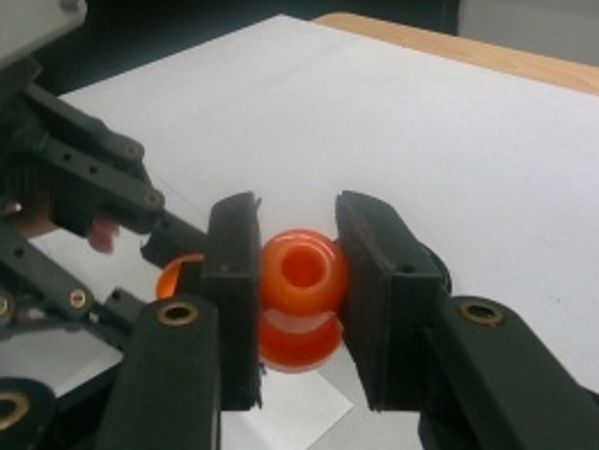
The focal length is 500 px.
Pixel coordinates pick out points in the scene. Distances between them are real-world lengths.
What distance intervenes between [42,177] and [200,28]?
2.313 ft

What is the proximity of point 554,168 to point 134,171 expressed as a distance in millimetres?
269

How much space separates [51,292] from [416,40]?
52.1 centimetres

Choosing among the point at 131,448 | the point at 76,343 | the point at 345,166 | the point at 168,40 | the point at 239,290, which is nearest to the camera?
the point at 131,448

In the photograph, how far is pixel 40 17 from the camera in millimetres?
124

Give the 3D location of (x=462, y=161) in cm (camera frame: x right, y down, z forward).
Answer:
(10.9, -4.3, 34.6)

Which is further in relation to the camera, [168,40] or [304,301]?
[168,40]

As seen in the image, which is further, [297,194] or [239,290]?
[297,194]

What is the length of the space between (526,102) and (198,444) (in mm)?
415

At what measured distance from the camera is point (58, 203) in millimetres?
188

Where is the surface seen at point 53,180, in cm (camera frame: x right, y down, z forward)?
(-8.9, -1.6, 17.3)

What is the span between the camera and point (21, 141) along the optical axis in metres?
0.16

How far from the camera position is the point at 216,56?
1.749 ft

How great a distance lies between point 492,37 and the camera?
1.73 metres

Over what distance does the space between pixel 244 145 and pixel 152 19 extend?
475 millimetres

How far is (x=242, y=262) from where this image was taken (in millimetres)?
78

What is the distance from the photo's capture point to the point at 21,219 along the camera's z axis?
0.661 feet

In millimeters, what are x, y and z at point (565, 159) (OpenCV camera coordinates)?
(172, -43, 338)

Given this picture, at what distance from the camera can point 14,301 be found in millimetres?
143

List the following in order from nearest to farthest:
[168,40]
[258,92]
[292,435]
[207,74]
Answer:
[292,435], [258,92], [207,74], [168,40]

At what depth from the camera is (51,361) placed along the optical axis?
9.42 inches

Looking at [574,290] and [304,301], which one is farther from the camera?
[574,290]

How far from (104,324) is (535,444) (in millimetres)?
134
